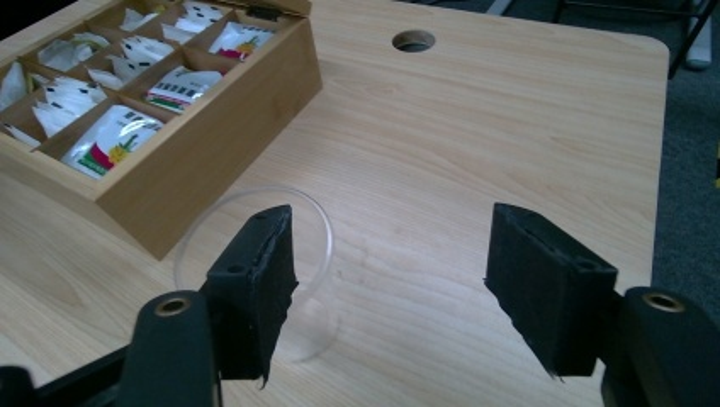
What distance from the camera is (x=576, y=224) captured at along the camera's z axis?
0.856ft

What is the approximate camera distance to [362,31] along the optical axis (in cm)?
44.7

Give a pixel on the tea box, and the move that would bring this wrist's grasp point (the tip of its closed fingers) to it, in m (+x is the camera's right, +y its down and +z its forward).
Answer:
[213, 161], offset (-0.122, -0.038, 0.172)

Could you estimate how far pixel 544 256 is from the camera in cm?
7.7

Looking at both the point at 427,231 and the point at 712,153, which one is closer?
the point at 427,231

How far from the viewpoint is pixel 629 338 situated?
0.204ft

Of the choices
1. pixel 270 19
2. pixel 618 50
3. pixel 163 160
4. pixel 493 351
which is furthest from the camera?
pixel 618 50

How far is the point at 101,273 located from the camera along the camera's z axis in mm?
270

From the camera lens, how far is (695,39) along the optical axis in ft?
4.663

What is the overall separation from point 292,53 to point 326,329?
234 millimetres

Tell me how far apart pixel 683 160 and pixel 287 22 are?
1.342m

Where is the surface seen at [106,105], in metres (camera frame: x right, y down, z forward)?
(-0.190, -0.073, 0.276)

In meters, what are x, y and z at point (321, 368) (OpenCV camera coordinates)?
(-0.022, 0.098, 0.217)

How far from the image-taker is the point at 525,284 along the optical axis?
3.31 inches

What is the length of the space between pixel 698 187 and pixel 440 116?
117.5cm

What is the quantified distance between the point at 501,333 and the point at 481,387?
34mm

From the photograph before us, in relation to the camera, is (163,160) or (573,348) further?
(163,160)

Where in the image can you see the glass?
(315, 289)

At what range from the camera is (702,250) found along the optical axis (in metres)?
0.957
